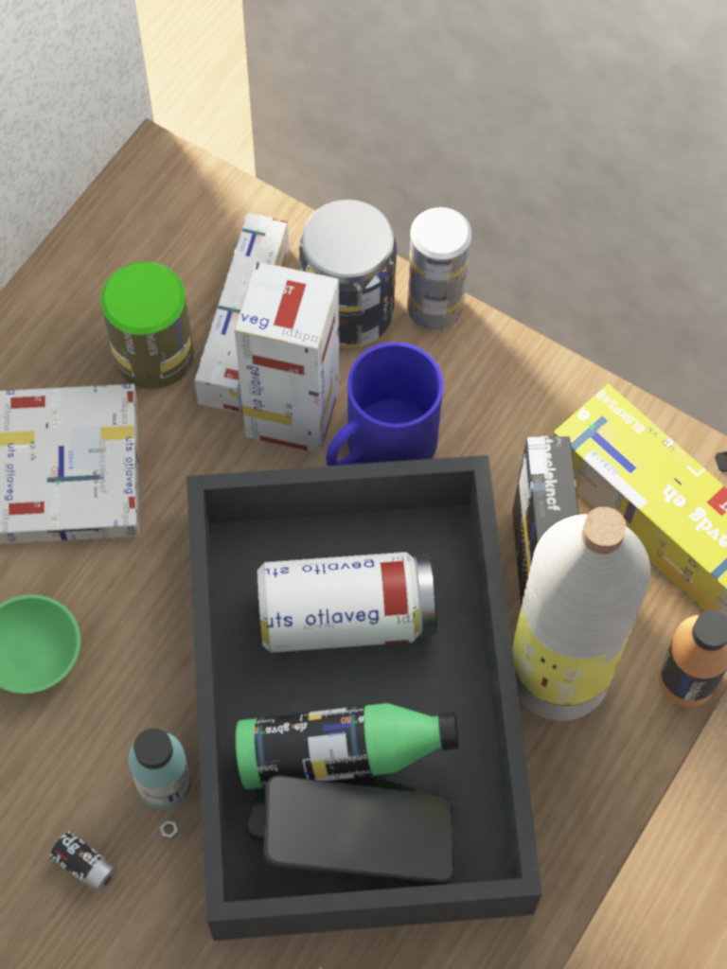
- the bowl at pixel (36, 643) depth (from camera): 5 feet.
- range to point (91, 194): 6 feet.
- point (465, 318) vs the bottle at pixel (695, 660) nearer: The bottle at pixel (695, 660).
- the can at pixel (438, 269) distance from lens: 5 feet.
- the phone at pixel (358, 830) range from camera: 5 feet.
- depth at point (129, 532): 5 feet.
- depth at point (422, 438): 5 feet.
